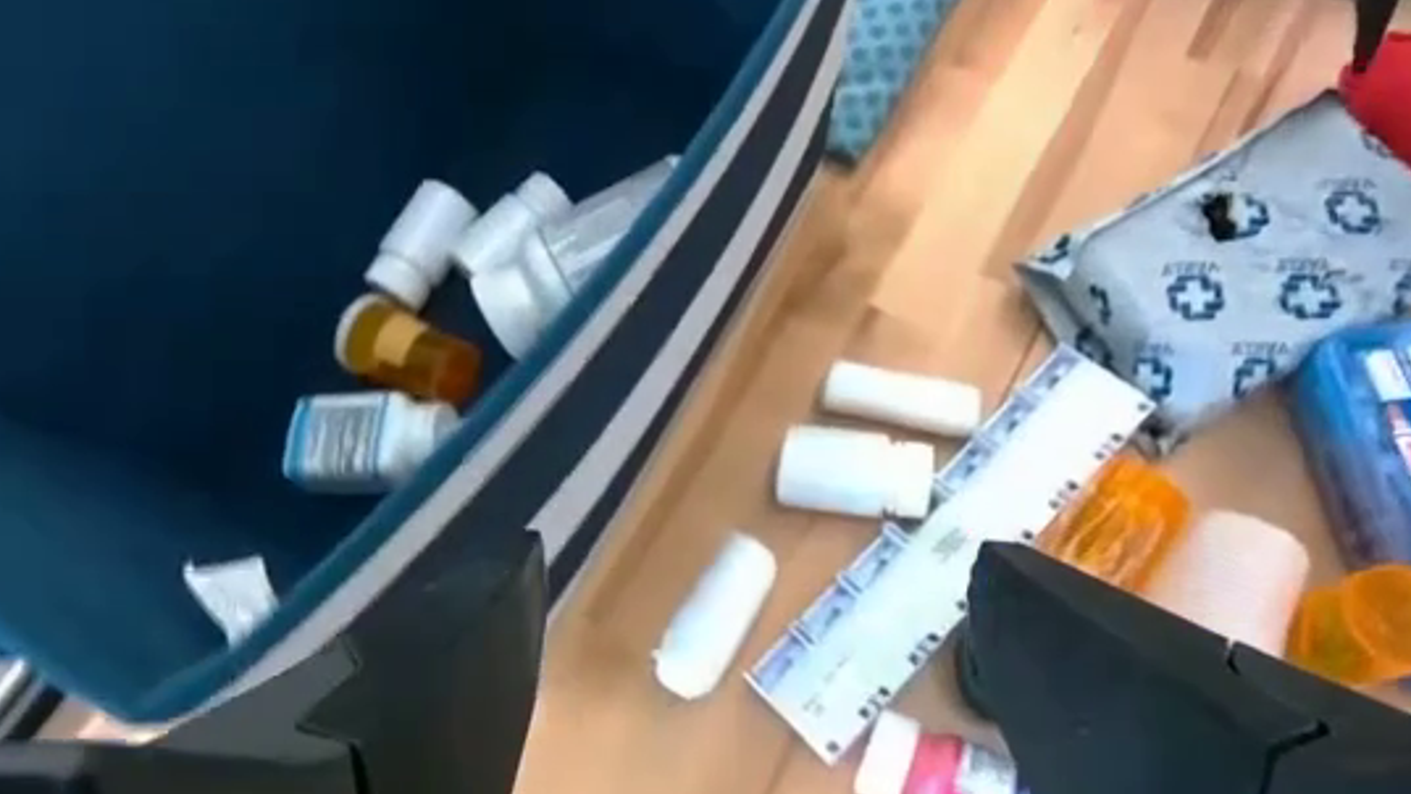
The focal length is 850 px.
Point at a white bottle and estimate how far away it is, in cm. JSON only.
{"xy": [713, 611], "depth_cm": 40.3}
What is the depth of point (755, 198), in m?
0.304
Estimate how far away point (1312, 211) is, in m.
0.405
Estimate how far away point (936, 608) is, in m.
0.380
